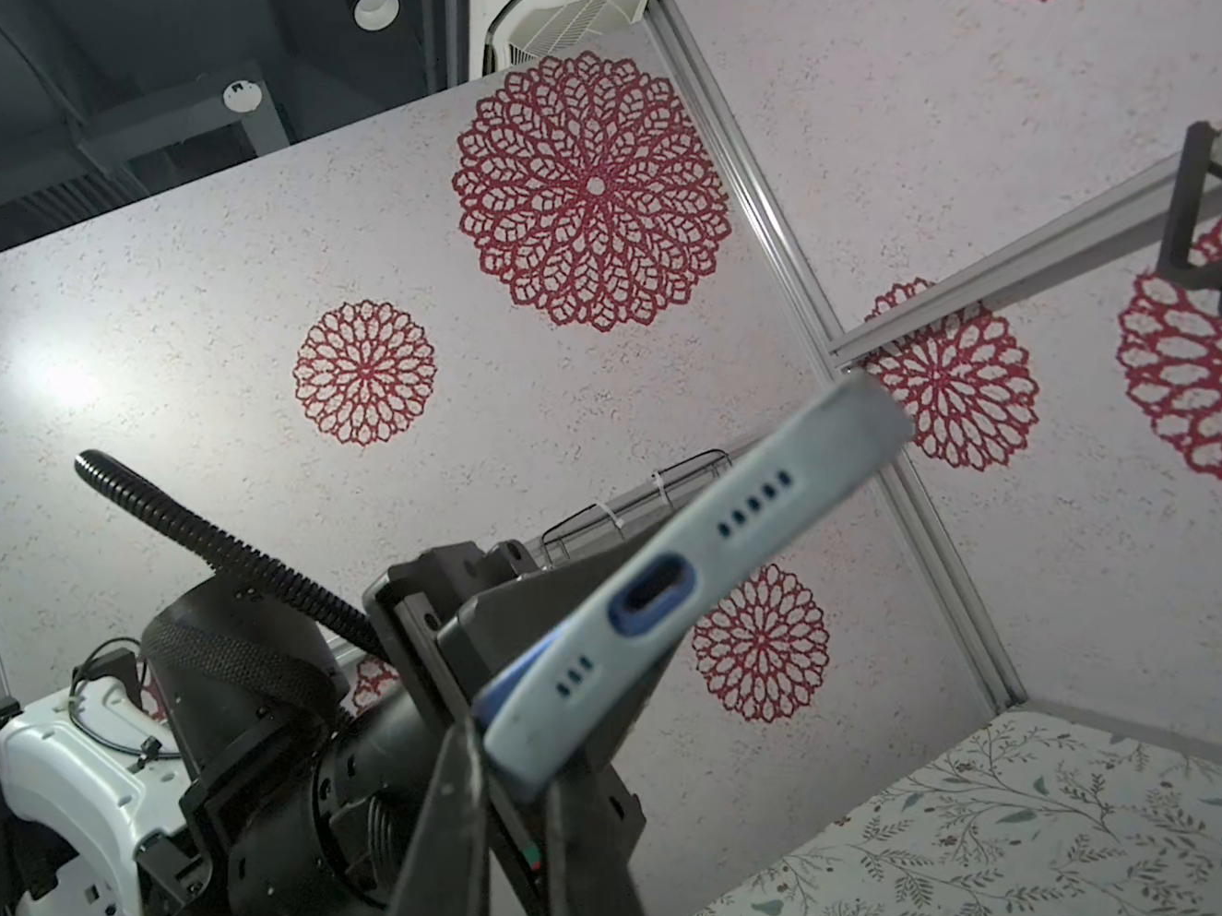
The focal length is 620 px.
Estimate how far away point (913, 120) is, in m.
0.600
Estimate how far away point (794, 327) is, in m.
0.820
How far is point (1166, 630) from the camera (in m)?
0.552
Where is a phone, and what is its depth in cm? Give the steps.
Location: (565, 682)
Endpoints: (490, 761), (882, 388)
Span in the image = sqrt((882 - 490)^2 + (761 - 388)^2) = 541 px
True span: about 6.7 cm
Distance = focal length * true span / span in the image = 620 * 6.7 / 541 = 7.7 cm
